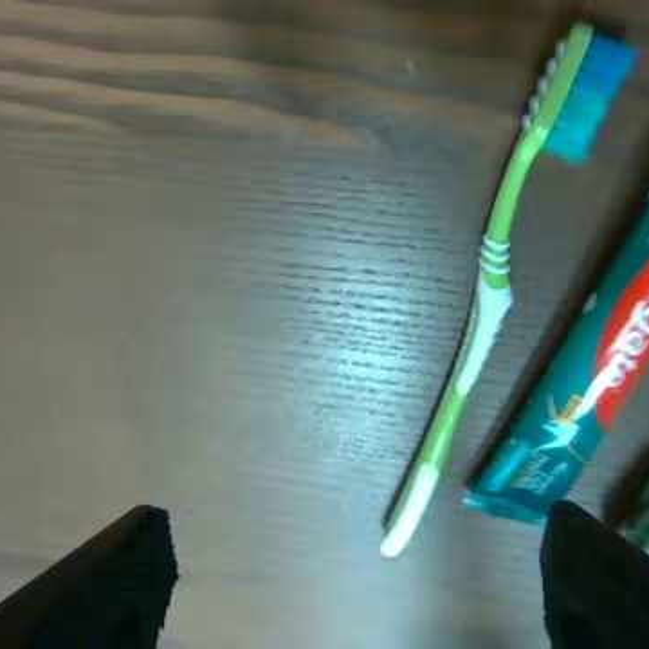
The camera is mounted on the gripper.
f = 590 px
The green toothbrush at (586, 71): nearer than 21 cm to the end effector's fingertips?
Yep
